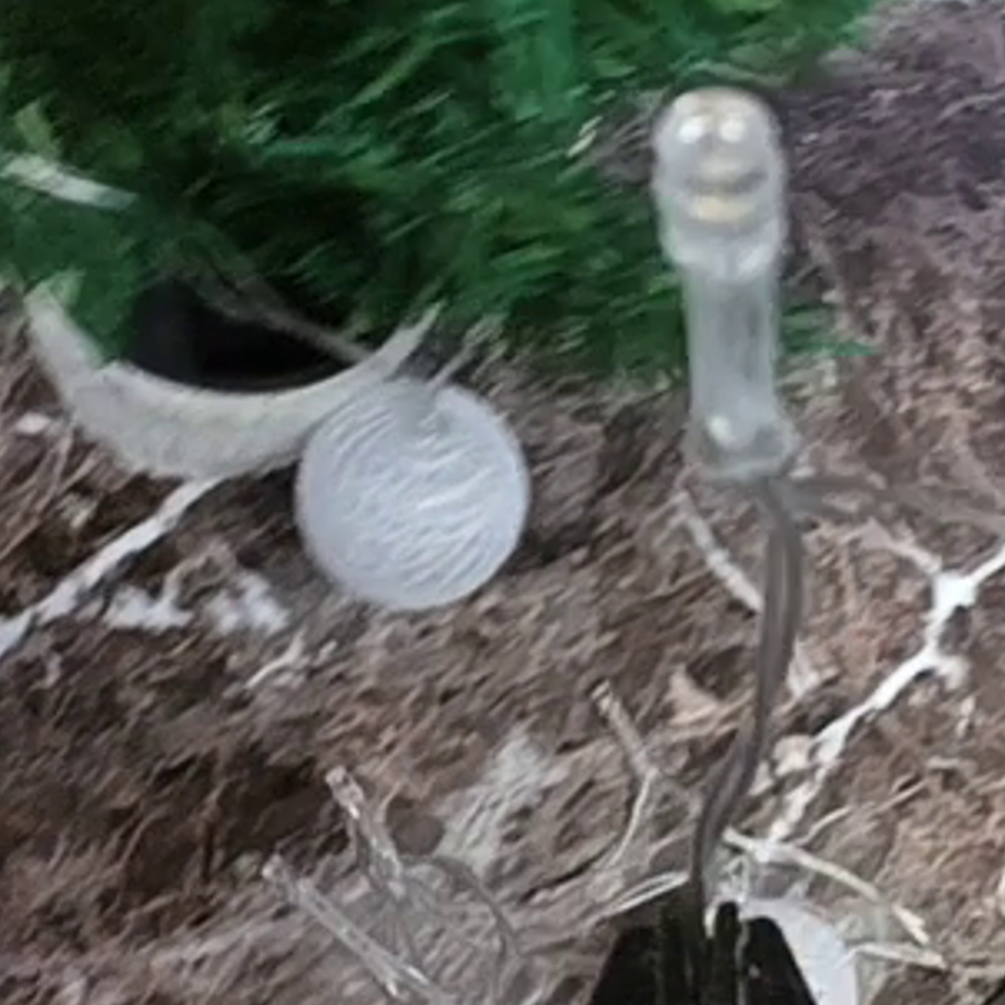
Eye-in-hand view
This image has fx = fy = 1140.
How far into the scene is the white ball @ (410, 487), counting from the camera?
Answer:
Roughly 22.9 centimeters.
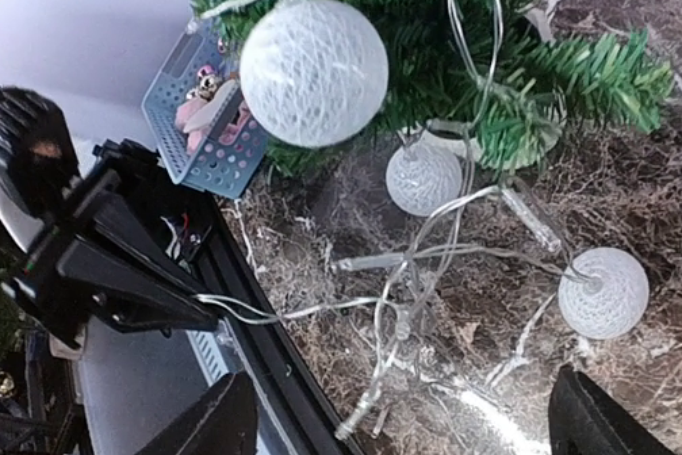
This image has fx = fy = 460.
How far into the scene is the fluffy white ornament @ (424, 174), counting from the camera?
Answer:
Roughly 28.3 centimeters.
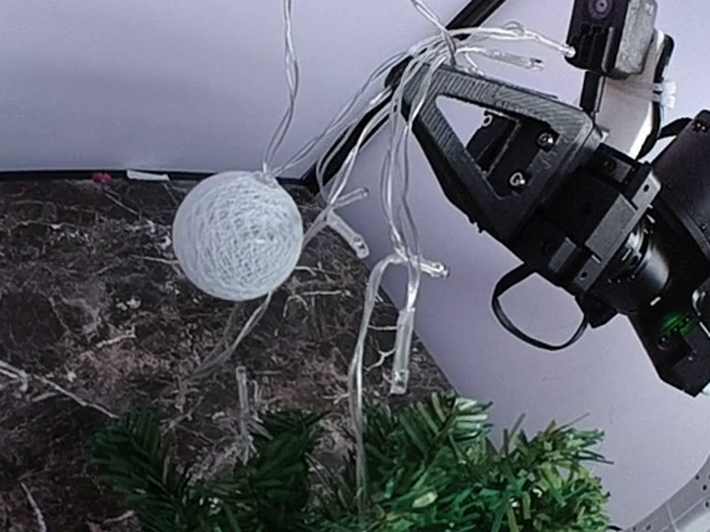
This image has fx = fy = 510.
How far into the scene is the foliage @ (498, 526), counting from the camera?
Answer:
Roughly 13.1 centimeters.
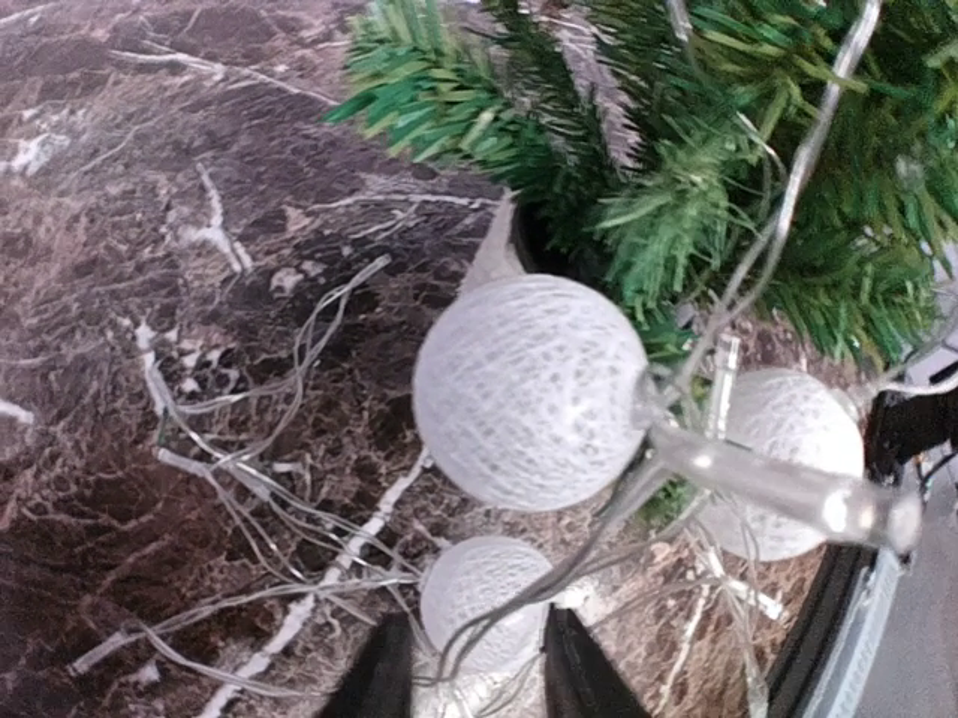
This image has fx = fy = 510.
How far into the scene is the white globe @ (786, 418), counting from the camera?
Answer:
Roughly 10.2 centimeters.
